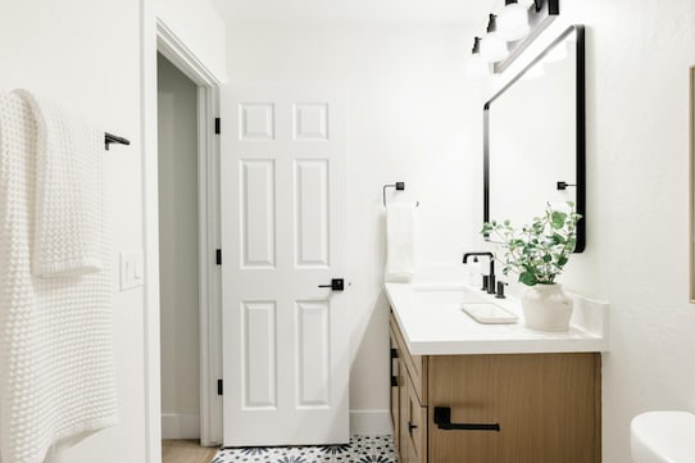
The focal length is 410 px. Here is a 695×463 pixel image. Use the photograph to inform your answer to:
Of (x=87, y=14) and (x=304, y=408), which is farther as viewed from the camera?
(x=304, y=408)

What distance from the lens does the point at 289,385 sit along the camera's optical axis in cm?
229

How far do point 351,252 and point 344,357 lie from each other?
60 centimetres

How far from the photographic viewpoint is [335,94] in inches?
89.7

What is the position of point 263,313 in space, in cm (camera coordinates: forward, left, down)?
(230, 47, 46)

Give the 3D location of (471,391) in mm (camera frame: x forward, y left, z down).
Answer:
(1231, -379, 489)

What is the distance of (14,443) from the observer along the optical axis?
2.40 feet

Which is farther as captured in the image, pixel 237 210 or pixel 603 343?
pixel 237 210

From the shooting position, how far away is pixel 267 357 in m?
2.30

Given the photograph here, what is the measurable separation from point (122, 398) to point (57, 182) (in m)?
0.76

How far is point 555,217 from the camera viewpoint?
126cm

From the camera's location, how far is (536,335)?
1266 millimetres

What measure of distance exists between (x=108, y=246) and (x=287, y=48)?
1732mm

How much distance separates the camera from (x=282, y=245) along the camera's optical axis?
7.51 ft

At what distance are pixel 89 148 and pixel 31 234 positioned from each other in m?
0.25

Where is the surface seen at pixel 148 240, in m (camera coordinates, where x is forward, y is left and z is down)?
(1.45, 0.70, 0.03)

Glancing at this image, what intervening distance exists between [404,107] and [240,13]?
105 cm

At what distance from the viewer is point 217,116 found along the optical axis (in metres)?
2.31

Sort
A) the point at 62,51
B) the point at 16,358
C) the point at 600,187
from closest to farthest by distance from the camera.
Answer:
1. the point at 16,358
2. the point at 62,51
3. the point at 600,187

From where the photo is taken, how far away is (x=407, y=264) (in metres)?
2.31

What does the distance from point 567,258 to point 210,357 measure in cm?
193

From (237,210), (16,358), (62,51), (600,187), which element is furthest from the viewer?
(237,210)

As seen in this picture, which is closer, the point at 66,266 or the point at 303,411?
the point at 66,266
